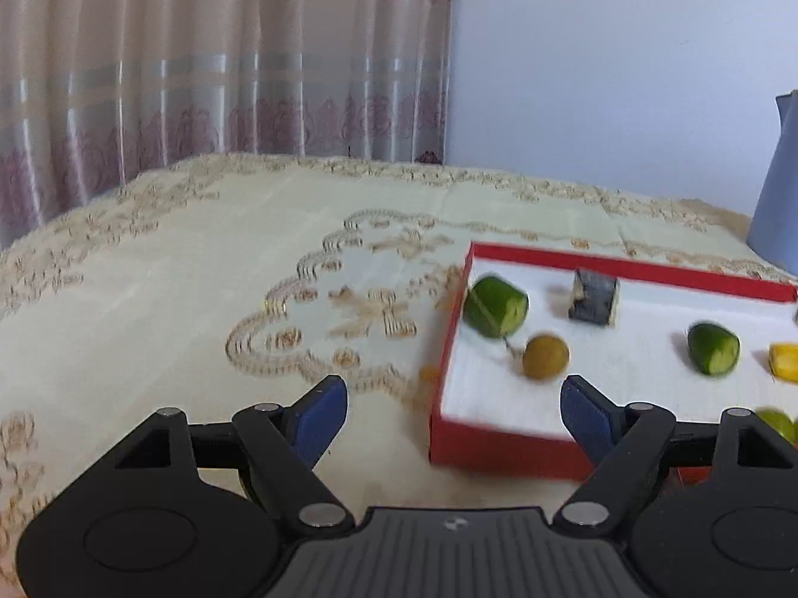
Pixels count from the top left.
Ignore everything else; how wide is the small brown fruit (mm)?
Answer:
28 millimeters.
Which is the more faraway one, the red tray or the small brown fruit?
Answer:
The small brown fruit.
